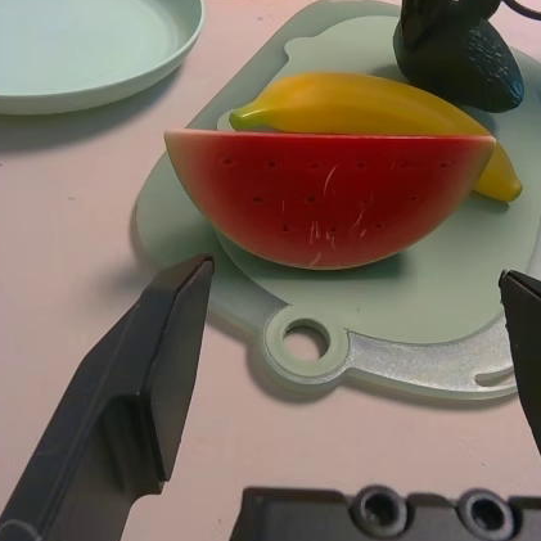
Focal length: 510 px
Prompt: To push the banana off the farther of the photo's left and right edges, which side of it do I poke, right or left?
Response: right

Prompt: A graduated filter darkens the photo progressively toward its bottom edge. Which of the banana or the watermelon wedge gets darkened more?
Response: the watermelon wedge

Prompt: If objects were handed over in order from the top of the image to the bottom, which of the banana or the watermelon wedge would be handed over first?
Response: the banana

